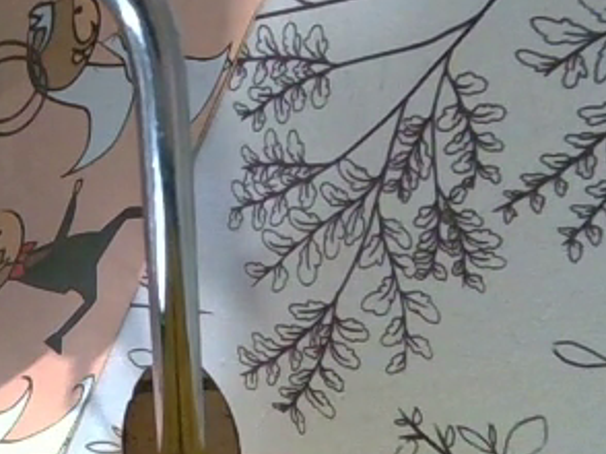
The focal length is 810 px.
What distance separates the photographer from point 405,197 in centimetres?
9.9

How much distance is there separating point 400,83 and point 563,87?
1.8 centimetres

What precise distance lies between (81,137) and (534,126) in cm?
5.3

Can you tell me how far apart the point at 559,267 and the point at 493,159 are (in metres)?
0.01

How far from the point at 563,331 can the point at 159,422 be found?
0.144 ft

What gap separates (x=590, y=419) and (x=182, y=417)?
0.04 meters

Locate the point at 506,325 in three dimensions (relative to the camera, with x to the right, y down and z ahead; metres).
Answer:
(0.022, 0.011, 0.094)

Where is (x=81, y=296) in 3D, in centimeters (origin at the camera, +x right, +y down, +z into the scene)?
(-3.2, 1.0, 11.3)

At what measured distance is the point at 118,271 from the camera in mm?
116

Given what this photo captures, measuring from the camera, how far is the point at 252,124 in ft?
0.35

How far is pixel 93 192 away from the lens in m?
0.11

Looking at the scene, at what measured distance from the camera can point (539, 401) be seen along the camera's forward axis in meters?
0.09

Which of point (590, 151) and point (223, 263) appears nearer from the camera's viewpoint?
point (590, 151)

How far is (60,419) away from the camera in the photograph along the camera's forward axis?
12.4 centimetres

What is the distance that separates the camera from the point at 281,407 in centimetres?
11.0

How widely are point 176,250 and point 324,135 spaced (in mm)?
35

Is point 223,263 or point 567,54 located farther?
point 223,263

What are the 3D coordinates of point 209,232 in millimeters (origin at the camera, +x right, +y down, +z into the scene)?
(-13, 1, 113)

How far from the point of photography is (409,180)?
0.10m

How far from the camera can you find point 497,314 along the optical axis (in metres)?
0.09
